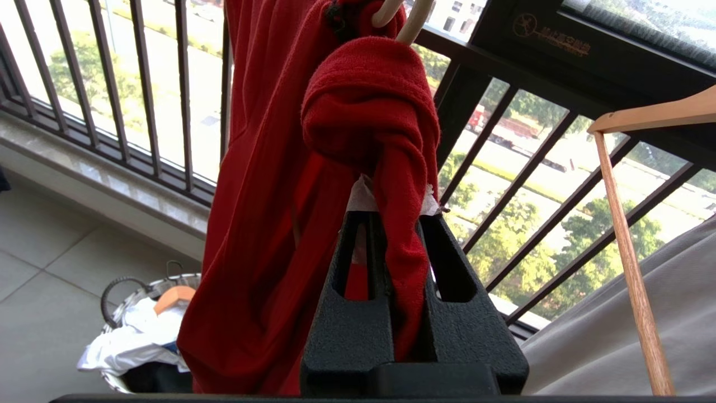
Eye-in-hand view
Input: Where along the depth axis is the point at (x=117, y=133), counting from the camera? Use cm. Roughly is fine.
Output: Approx. 115cm
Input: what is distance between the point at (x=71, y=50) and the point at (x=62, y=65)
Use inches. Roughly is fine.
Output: Approx. 5in
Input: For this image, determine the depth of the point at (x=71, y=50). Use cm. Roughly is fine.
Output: Approx. 103cm
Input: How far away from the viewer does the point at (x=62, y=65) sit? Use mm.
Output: Approx. 1114mm
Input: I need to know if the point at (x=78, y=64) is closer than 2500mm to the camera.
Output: Yes
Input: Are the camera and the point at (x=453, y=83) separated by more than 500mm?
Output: Yes
